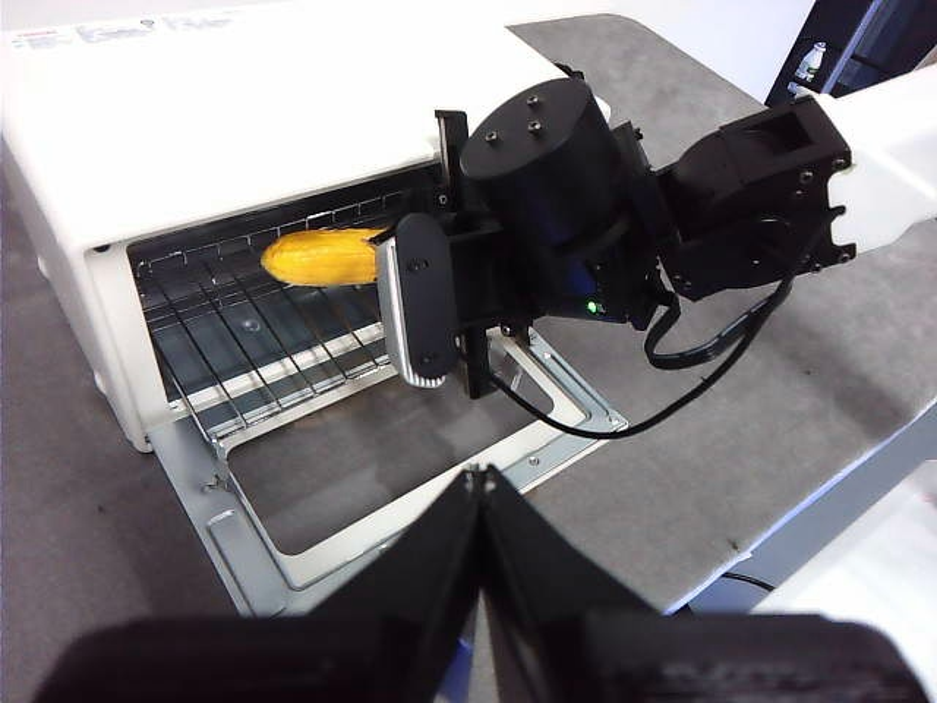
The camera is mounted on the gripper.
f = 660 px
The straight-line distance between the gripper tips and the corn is 25.0 centimetres.
